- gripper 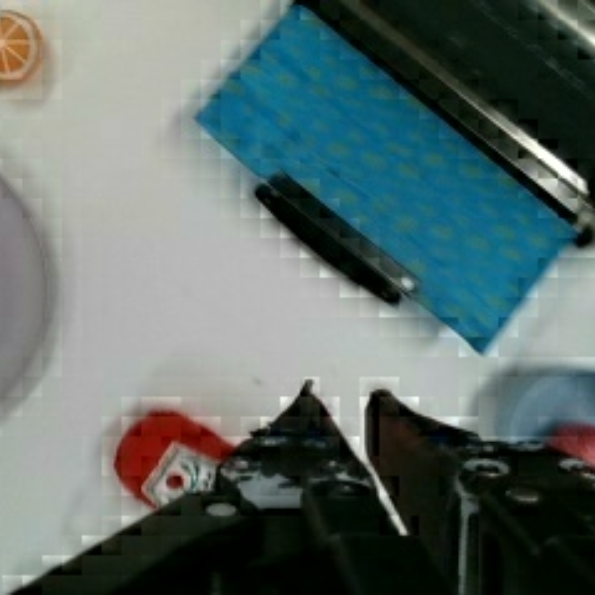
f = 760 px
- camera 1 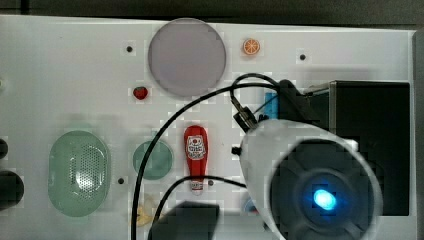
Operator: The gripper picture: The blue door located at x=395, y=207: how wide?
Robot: 10 centimeters
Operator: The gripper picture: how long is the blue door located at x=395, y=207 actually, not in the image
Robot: 26 centimeters
